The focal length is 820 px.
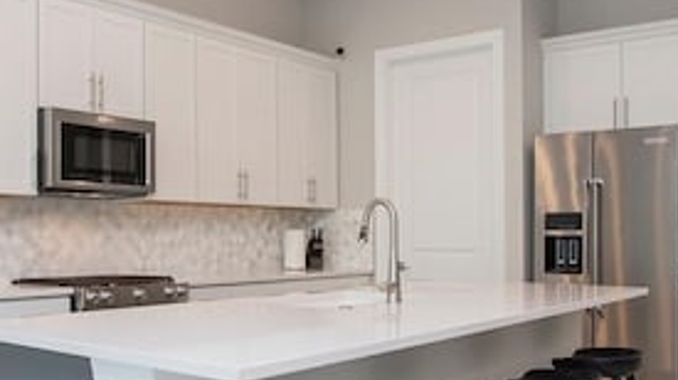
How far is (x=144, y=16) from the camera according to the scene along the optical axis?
4.44 meters

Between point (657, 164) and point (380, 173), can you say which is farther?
point (380, 173)

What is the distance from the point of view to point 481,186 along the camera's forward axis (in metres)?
5.53

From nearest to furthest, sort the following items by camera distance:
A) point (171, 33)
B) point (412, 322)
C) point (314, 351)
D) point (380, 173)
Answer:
point (314, 351)
point (412, 322)
point (171, 33)
point (380, 173)

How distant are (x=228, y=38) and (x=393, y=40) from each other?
4.35 feet

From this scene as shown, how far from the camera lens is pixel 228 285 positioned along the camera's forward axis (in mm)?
4476

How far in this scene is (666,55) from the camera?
5.22m

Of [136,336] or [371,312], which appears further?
[371,312]

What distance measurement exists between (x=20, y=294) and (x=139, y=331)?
1697mm

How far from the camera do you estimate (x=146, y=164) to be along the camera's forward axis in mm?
4328

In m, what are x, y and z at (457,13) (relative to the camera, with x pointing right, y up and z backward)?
(0.76, 1.16, -5.60)

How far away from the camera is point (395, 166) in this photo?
231 inches

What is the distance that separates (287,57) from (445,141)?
1215 millimetres

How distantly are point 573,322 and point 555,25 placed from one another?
251cm

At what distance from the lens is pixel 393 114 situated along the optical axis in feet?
19.4

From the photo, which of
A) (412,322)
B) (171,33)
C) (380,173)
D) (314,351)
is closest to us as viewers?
(314,351)

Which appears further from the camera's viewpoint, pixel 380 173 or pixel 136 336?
pixel 380 173

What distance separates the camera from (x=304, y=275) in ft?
16.9

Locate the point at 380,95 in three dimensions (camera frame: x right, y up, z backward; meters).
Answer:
(0.28, 0.67, -5.90)

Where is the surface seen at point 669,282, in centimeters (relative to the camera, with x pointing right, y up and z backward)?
(184, -53, -486)

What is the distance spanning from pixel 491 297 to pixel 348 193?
9.47ft

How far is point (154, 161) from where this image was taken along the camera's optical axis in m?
4.44

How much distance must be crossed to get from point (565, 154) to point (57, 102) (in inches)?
119
